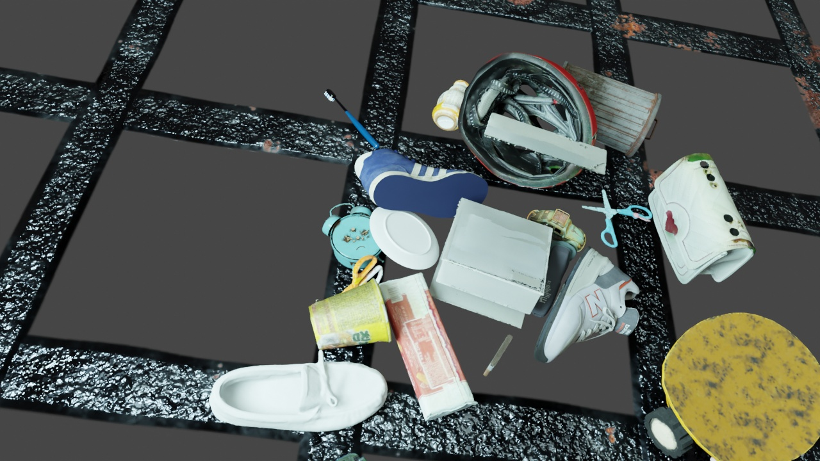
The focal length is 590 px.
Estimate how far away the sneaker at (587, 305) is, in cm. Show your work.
Edges: (606, 256), (545, 362)
Actual size across the view ≈ 19.5 cm
Size in pixels = √((606 − 545)² + (362 − 256)²) = 122 px
Depth = focal length × actual size ÷ size in pixels = 590 × 19.5 ÷ 122 = 94.3 cm
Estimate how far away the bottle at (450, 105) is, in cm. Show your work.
Edges: (457, 79), (445, 130)
Actual size across the view ≈ 10.3 cm
Size in pixels = √((457 − 445)² + (130 − 79)²) = 52 px
Depth = focal length × actual size ÷ size in pixels = 590 × 10.3 ÷ 52 = 116.9 cm
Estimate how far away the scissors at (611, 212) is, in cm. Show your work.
Edges: (604, 243), (649, 209)
Actual size across the view ≈ 10.6 cm
Size in pixels = √((649 − 604)² + (243 − 209)²) = 56 px
Depth = focal length × actual size ÷ size in pixels = 590 × 10.6 ÷ 56 = 111.7 cm
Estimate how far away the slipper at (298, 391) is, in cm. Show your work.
Edges: (210, 391), (387, 391)
Actual size across the view ≈ 24.9 cm
Size in pixels = 387 − 210 = 177 px
Depth = focal length × actual size ÷ size in pixels = 590 × 24.9 ÷ 177 = 83.0 cm
